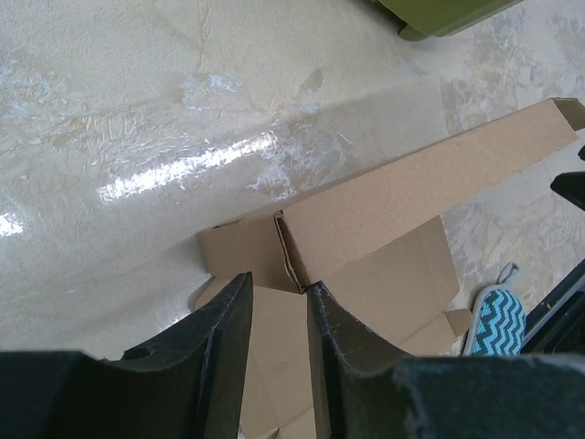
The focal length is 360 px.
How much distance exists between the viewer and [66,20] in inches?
8.15

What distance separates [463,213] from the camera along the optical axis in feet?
1.242

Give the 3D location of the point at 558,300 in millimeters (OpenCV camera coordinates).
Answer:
(348, 104, 470)

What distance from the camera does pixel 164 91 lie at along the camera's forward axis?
23.3 centimetres

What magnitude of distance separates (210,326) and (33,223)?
16.8cm

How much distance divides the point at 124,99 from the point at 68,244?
95mm

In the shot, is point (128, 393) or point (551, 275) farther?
point (551, 275)

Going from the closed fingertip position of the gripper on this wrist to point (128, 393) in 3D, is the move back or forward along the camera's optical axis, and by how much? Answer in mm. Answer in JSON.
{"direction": "back", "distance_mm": 104}

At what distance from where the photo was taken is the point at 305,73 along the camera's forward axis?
0.938 feet

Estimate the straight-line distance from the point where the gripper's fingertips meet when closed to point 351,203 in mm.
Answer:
47

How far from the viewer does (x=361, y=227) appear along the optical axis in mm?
157

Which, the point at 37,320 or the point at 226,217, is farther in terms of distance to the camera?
the point at 226,217

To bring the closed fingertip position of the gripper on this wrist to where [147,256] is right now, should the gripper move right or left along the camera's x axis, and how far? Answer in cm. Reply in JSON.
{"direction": "left", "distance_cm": 8.8}

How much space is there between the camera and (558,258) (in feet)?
1.547

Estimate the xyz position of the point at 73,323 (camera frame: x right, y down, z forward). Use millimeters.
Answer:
(-131, 59, 205)

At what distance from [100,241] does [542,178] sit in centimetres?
50.6

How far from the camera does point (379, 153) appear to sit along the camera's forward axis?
1.057ft

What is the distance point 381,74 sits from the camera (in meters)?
0.326

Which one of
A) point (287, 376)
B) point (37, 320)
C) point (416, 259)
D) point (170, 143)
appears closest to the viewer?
point (37, 320)

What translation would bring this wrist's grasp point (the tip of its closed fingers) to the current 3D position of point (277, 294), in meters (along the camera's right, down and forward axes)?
(-0.008, 0.031, 0.126)

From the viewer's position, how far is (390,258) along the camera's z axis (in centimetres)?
33.0

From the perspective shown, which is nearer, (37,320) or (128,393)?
(128,393)

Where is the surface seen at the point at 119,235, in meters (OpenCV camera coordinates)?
(-0.110, 0.008, 0.218)

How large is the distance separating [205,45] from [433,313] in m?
0.313

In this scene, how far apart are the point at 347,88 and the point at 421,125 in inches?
3.66

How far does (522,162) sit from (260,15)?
8.27 inches

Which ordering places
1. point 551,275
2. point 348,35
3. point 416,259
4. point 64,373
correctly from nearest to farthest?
point 64,373, point 348,35, point 416,259, point 551,275
